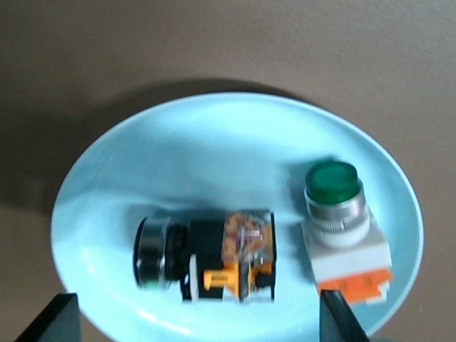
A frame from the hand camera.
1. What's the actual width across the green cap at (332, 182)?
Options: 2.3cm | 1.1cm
2.3cm
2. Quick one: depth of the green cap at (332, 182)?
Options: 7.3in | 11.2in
7.3in
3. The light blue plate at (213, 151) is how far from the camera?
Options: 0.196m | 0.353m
0.196m
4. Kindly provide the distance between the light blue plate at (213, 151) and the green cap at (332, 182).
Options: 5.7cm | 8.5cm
5.7cm
